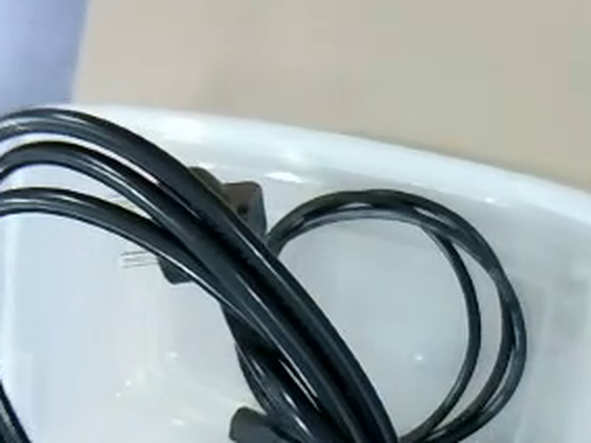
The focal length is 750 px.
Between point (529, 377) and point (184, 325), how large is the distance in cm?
21.2

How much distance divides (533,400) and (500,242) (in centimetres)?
8.7

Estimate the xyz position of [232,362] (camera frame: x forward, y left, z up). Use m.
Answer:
(0.452, 0.039, -0.085)

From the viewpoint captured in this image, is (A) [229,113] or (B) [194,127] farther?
(A) [229,113]

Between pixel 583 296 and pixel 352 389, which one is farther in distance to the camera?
pixel 583 296

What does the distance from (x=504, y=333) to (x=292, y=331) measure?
25.3 centimetres

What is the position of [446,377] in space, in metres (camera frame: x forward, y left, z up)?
(0.397, -0.081, -0.084)

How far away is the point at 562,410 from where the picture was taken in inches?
14.66

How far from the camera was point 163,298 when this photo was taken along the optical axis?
0.468 metres

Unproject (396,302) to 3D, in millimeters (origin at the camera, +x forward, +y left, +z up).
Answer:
(407, -55, -44)

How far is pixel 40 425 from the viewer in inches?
16.28

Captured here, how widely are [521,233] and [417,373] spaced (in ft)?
0.315

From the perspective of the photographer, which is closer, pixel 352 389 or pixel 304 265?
pixel 352 389

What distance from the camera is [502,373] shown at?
0.366 m

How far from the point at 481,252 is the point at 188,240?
0.253m

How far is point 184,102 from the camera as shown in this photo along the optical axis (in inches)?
18.40

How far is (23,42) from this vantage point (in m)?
1.691

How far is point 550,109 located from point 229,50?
0.193 m

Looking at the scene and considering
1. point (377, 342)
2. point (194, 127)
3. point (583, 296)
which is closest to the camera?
point (194, 127)

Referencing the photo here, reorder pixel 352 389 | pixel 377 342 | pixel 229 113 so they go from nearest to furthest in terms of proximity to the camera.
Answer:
pixel 352 389 < pixel 377 342 < pixel 229 113

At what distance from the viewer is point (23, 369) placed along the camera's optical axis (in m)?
0.413

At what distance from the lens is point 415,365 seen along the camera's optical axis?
40.4 centimetres

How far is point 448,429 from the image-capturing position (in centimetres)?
37.3
